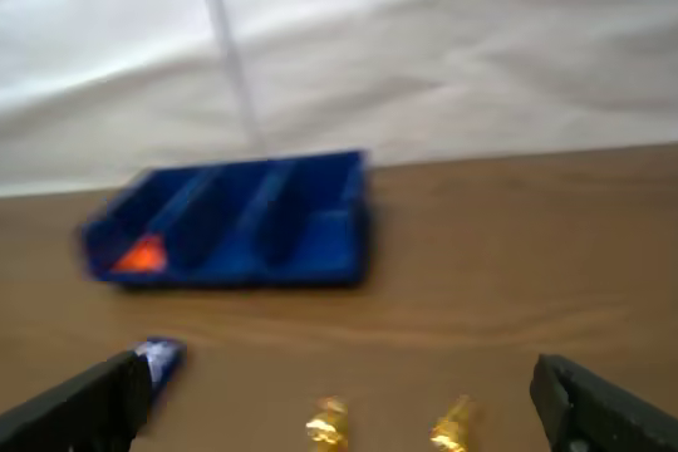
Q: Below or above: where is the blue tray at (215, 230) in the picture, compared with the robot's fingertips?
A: The blue tray at (215, 230) appears above the robot's fingertips in the picture.
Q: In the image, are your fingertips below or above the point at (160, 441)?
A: In the image, the fingertips are above the point at (160, 441).
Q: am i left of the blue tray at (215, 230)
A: No
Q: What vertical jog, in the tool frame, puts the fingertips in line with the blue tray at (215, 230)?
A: The up/down offset of the blue tray at (215, 230) from the tool axis, in the gripper frame, is 15.4 cm down.
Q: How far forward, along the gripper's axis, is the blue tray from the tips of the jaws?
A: In the gripper's forward direction, the gap from the tips to the blue tray measures 34.6 cm.
